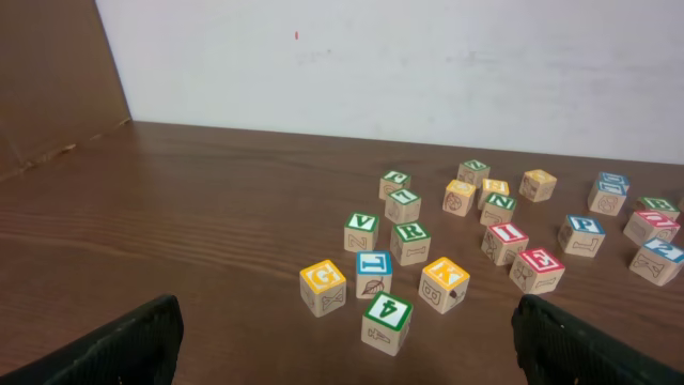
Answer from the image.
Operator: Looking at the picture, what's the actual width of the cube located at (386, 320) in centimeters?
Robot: ~3.4 cm
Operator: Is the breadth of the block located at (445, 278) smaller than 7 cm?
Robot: Yes
